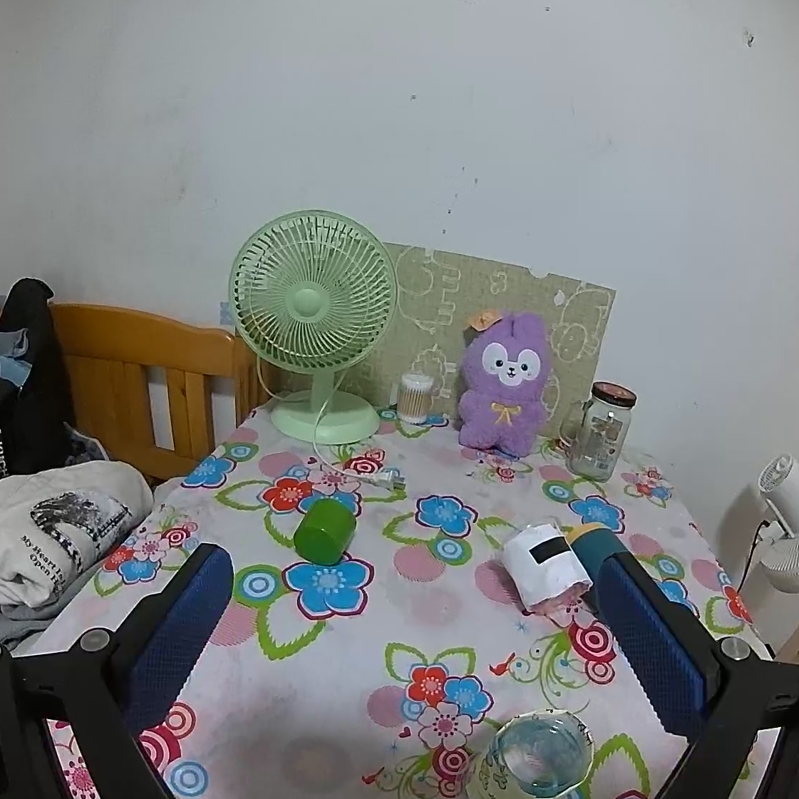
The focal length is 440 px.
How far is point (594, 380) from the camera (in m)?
0.73
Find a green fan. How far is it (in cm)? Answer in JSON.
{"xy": [313, 323], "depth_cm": 52.1}
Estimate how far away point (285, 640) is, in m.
0.32
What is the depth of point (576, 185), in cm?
60.4
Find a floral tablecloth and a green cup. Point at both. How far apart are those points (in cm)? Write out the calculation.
Floral tablecloth: at (334, 696), depth ≈ 28.1 cm
Green cup: at (322, 530), depth ≈ 39.5 cm
Difference in the image plane ≈ 10.9 cm
Depth difference = 39.5 − 28.1 = 11.4 cm
Total distance = √(difference in the image plane² + depth difference²) = √(10.9² + 11.4²) = 15.8 cm
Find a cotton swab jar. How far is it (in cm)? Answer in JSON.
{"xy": [413, 398], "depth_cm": 73.0}
